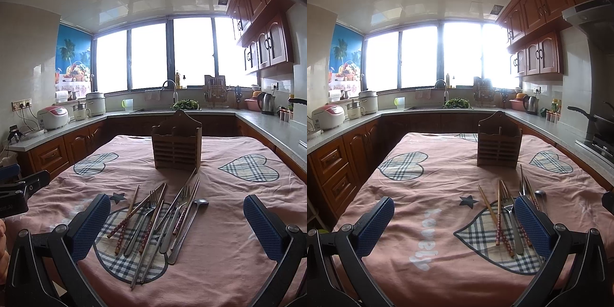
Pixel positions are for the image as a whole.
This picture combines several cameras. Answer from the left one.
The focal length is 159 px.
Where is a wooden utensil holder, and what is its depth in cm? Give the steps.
Location: (176, 147)
Opposite edges: (175, 169), (177, 110)
Size in the image = sqrt((177 - 175)^2 + (169 - 110)^2) = 59 px
True size ≈ 19.0 cm
Depth = focal length * true size / size in the image = 159 * 19.0 / 59 = 51.2 cm
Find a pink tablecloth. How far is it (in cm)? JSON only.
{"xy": [237, 229], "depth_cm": 25.1}
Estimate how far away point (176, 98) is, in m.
1.930
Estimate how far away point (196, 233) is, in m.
0.257
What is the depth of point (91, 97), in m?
1.683
